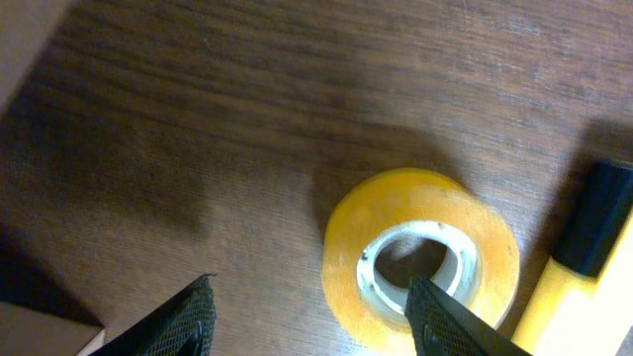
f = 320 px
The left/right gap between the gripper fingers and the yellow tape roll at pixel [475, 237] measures 1.8 inches to the right.
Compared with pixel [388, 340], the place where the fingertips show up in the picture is higher.
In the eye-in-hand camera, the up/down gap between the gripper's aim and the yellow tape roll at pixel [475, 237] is 0.8 inches up.
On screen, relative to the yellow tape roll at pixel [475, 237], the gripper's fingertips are lower.
